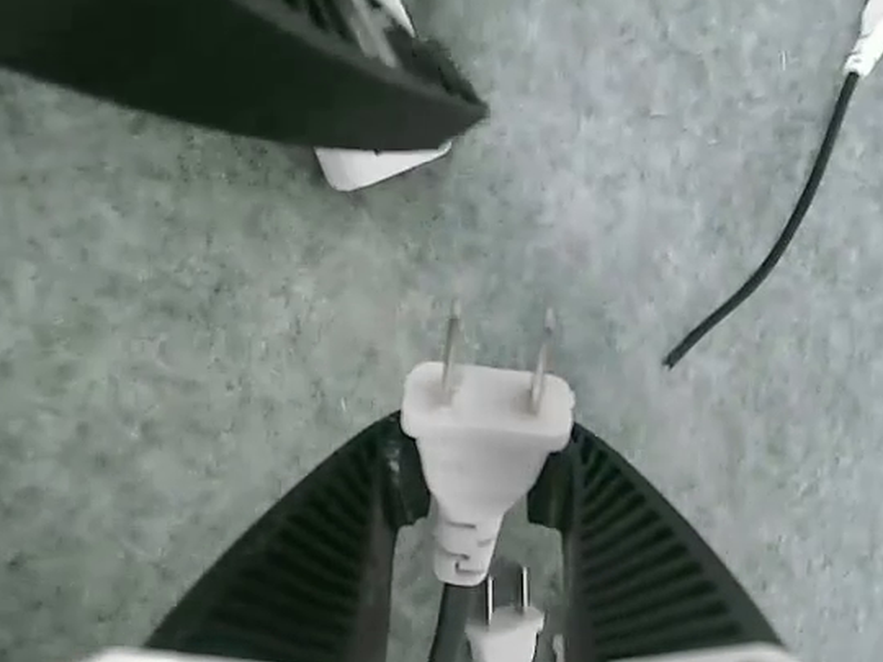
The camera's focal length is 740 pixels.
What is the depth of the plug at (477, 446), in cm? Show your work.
Physical size: about 2.0 cm
Endpoints: (417, 443), (554, 452)
Size in pixels = sqrt((554 - 417)^2 + (452 - 443)^2) = 137 px
Depth = focal length * physical size / size in pixels = 740 * 2.0 / 137 = 10.8 cm
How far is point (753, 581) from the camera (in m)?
0.301
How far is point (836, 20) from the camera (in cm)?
27.7
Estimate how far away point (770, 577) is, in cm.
30.5
